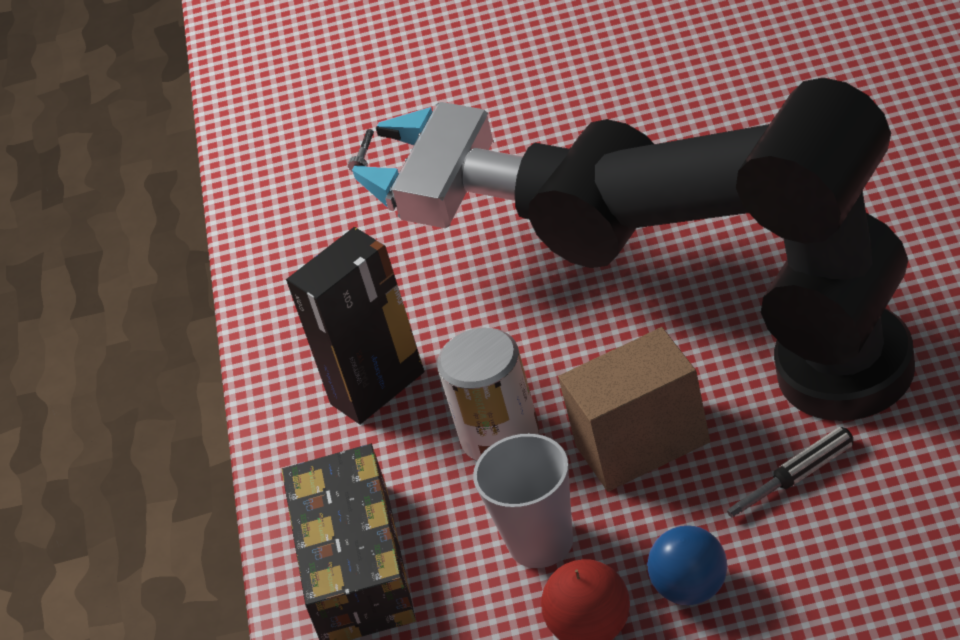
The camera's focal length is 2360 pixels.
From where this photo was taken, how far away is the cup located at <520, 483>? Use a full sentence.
From the viewpoint of this photo, the cup located at <520, 483> is 2.06m away.

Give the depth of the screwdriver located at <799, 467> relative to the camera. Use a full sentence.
Looking through the camera, the screwdriver located at <799, 467> is about 2.05m away.

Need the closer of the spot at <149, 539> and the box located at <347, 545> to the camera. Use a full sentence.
Measured from the camera, the closer of the spot at <149, 539> and the box located at <347, 545> is the box located at <347, 545>.

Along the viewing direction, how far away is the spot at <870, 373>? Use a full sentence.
From the lens, the spot at <870, 373> is about 2.09m away.

